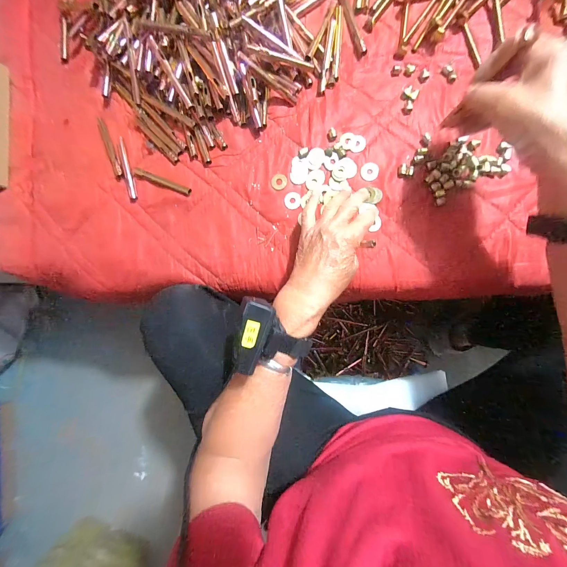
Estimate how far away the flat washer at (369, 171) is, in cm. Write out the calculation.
Opposite edges: (360, 172), (379, 172)
Physical size ≈ 2.5 cm
Apparent size = 379 − 360 = 19 px
Focal length ≈ 270 px
Distance = focal length × physical size / apparent size = 270 × 2.5 / 19 = 35.5 cm
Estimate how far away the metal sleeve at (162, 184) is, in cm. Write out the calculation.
Opposite edges: (133, 171), (190, 193)
Physical size ≈ 8.6 cm
Apparent size = √((190 − 133)² + (193 − 171)²) = 61 px
Distance = focal length × physical size / apparent size = 270 × 8.6 / 61 = 38.1 cm
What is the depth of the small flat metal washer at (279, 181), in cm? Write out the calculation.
Opposite edges: (279, 173), (279, 190)
Physical size ≈ 2.3 cm
Apparent size = 190 − 173 = 17 px
Distance = focal length × physical size / apparent size = 270 × 2.3 / 17 = 36.5 cm
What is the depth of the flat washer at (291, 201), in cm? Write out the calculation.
Opposite edges: (292, 191), (292, 209)
Physical size ≈ 2.4 cm
Apparent size = 209 − 191 = 18 px
Distance = focal length × physical size / apparent size = 270 × 2.4 / 18 = 36.0 cm
